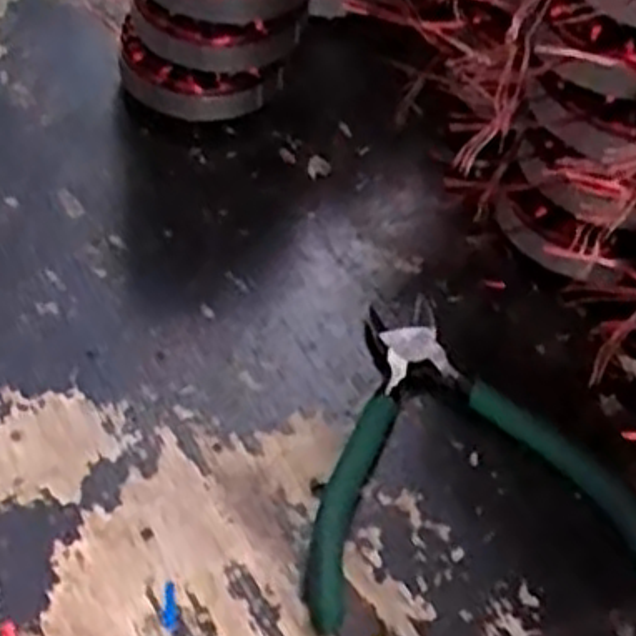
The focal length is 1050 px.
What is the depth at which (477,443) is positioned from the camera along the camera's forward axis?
42.1 centimetres

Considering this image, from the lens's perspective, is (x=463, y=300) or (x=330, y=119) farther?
(x=330, y=119)

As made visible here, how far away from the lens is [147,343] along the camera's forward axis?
1.459ft

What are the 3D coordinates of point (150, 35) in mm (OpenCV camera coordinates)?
(-81, -136, 495)

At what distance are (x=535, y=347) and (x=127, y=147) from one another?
22.5 centimetres

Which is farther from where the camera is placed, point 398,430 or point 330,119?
point 330,119

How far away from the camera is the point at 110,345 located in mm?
442

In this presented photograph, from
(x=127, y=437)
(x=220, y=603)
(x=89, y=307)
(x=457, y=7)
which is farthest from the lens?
(x=457, y=7)

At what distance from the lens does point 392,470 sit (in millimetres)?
409

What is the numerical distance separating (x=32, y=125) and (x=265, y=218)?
0.437ft

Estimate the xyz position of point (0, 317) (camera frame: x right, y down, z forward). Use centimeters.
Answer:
(-13.6, 0.0, 44.9)

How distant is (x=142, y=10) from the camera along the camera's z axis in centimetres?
50.1

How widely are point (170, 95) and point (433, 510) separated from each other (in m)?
0.25

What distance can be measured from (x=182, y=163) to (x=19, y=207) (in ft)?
0.27

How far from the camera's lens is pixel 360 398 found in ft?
1.41

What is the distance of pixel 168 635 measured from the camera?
1.184 ft

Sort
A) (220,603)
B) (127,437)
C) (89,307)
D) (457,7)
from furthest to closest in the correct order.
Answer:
(457,7)
(89,307)
(127,437)
(220,603)

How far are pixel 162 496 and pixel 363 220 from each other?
0.571 feet

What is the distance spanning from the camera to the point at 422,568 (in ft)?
1.26

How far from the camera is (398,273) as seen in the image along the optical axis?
0.48 metres

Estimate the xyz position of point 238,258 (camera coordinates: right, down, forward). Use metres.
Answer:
(-0.037, -0.027, 0.482)

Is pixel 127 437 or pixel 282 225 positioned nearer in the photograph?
pixel 127 437

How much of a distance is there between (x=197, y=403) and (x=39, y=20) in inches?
10.95
